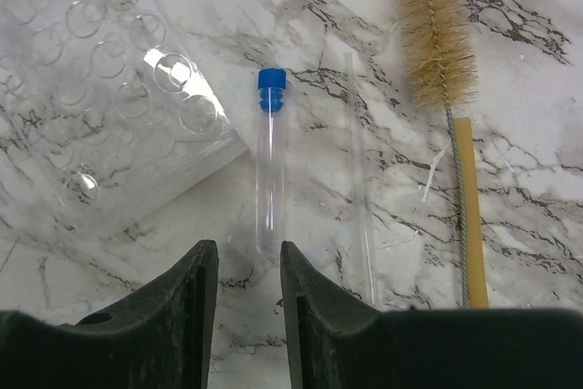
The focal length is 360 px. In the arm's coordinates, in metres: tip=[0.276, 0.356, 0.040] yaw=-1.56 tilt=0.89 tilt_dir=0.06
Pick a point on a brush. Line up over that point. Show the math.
Brush: pixel (442, 77)
Spot straight below the gripper: (252, 243)
Offset right in the picture ≈ 0.080 m
Offset up in the picture ≈ 0.068 m
Picture right, in the arm's axes = (cos(yaw), sin(yaw)) = (cos(-1.56), sin(-1.56)) = (0.011, -1.000)
Picture up, in the arm's axes = (-sin(yaw), cos(yaw)) = (1.000, 0.011)
Move = offset right × picture right + offset up × picture up = 0.080 × (0.011, -1.000) + 0.068 × (1.000, 0.011) = (0.069, -0.079) m
Goal = tip + move = (0.276, 0.356) + (0.069, -0.079) = (0.345, 0.277) m
Distance to move = √(0.069² + (-0.079)²) = 0.105 m
Lined up already (within 0.02 m)? 0.105 ≥ 0.02, so no
